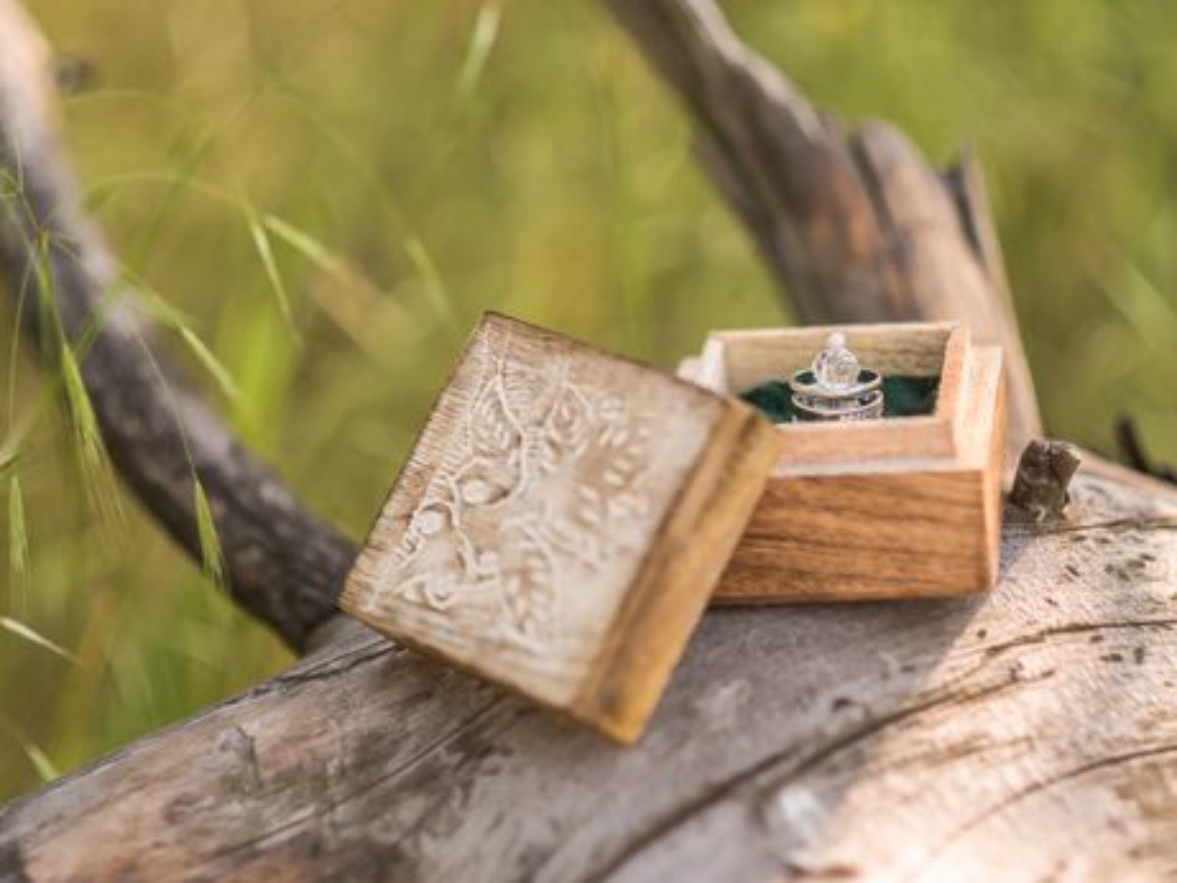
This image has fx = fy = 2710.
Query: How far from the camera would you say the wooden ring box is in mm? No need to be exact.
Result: 502 millimetres from the camera.
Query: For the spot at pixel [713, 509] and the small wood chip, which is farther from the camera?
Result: The small wood chip is further away.
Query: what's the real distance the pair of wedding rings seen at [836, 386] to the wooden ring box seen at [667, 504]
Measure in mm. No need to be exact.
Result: Somewhere around 74 millimetres.
